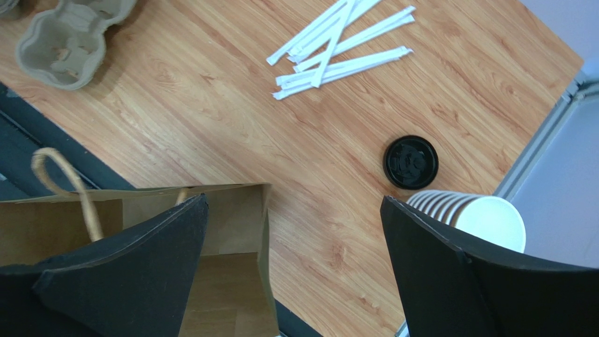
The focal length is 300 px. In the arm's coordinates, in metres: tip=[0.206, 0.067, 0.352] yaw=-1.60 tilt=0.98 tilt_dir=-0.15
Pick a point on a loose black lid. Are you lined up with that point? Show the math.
Loose black lid: pixel (410, 162)
Where the gripper would land, going straight down: (262, 196)
Offset right in the picture ≈ 0.246 m
Offset up in the picture ≈ 0.055 m
Picture right, in the arm's axes = (cos(yaw), sin(yaw)) = (cos(-1.60), sin(-1.60)) = (-0.029, -1.000)
Picture up, in the arm's axes = (-sin(yaw), cos(yaw)) = (1.000, -0.029)
Move = offset right × picture right + offset up × picture up = 0.246 × (-0.029, -1.000) + 0.055 × (1.000, -0.029) = (0.048, -0.248) m
New position = tip + move = (0.206, 0.067) + (0.048, -0.248) = (0.254, -0.181) m
Distance to move = √(0.048² + (-0.248)²) = 0.253 m
Lined up (within 0.02 m)? 0.253 ≥ 0.02, so no
